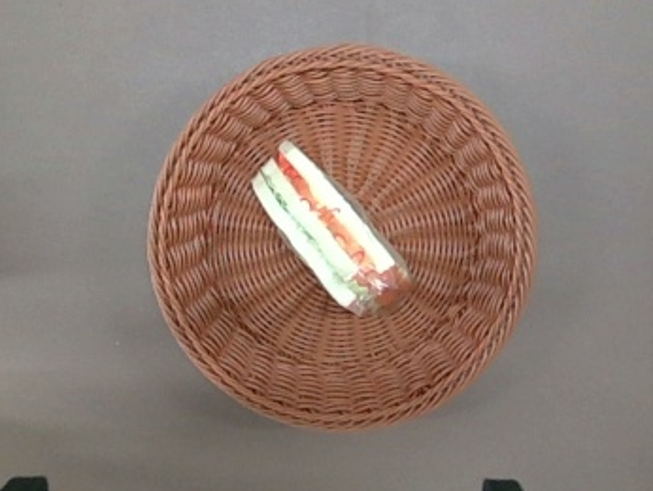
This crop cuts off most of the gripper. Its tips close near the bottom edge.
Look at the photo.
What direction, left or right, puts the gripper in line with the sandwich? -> right
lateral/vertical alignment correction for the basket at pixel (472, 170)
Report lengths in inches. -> right 5.1 inches and up 1.9 inches
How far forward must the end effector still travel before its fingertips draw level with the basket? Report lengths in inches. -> 16.7 inches
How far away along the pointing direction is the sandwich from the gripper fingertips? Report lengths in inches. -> 13.6 inches
